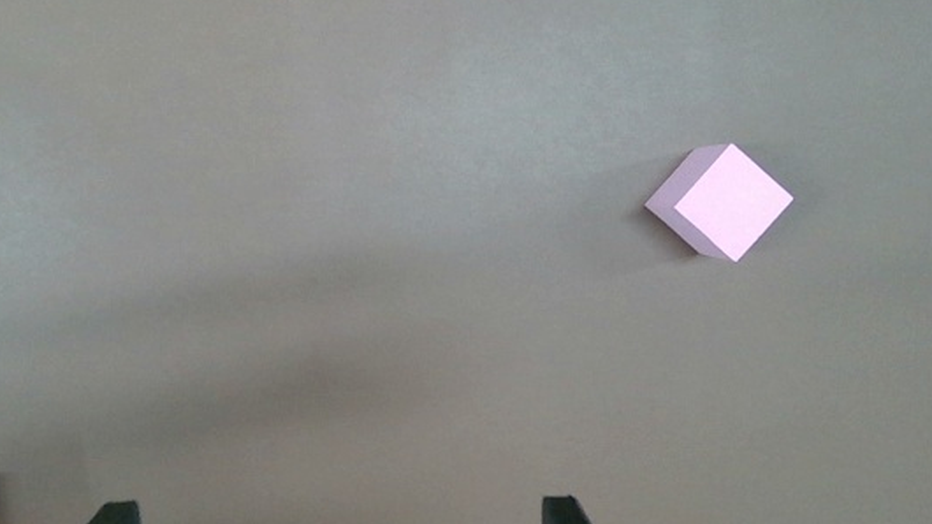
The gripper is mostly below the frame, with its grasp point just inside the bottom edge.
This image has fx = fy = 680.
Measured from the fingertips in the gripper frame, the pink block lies 24.4 cm right, 6.5 cm up and 31.5 cm forward.
